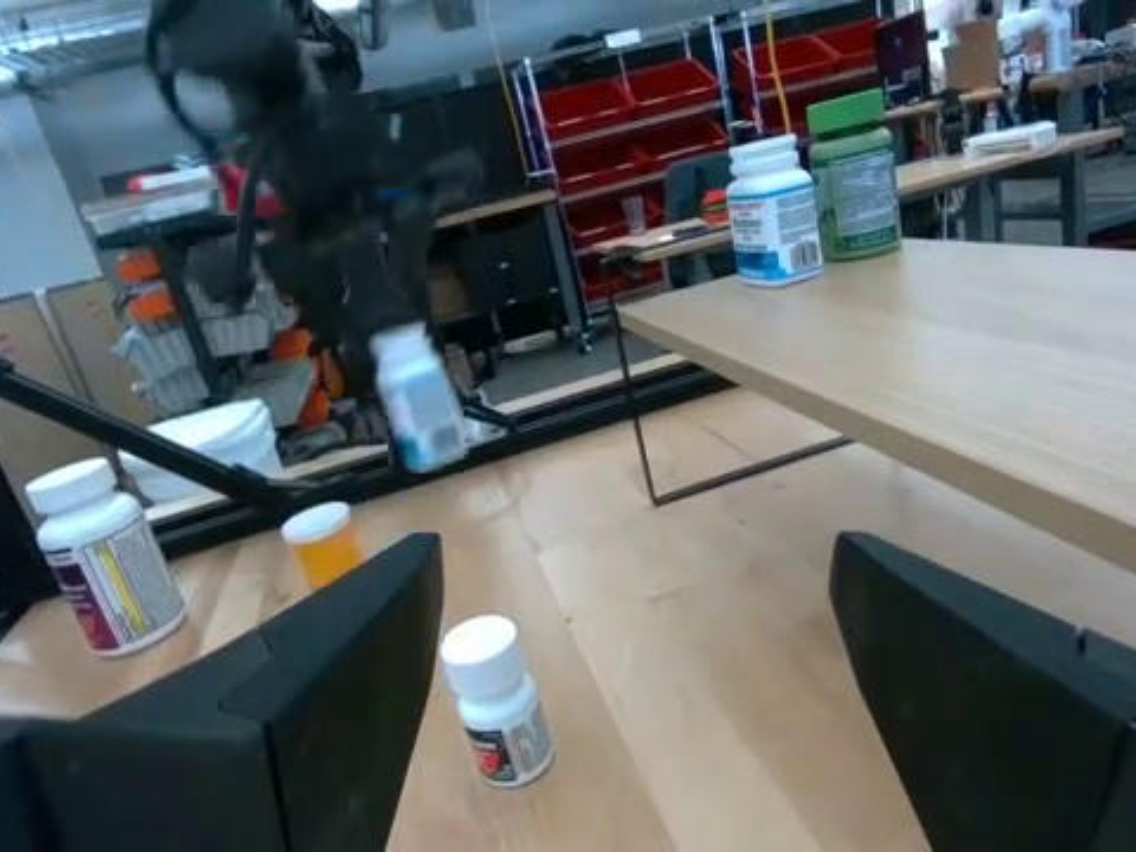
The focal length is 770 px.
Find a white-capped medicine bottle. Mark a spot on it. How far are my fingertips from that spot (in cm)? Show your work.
Where the fingertips would meet: pixel (636, 561), depth ≈ 10.9 cm
White-capped medicine bottle: pixel (493, 685), depth ≈ 31.0 cm
Ahead = object depth - fingertip depth = 31.0 - 10.9 = 20.1 cm
Right of the fingertips ≈ -3.8 cm
Down from the fingertips ≈ 8.5 cm
Straight-line distance = √(ahead² + right² + down²) = √(20.1² + (-3.8)² + 8.5²) = 22.2 cm
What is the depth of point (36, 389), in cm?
61.5
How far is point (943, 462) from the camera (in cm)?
21.0
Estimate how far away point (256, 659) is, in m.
0.07
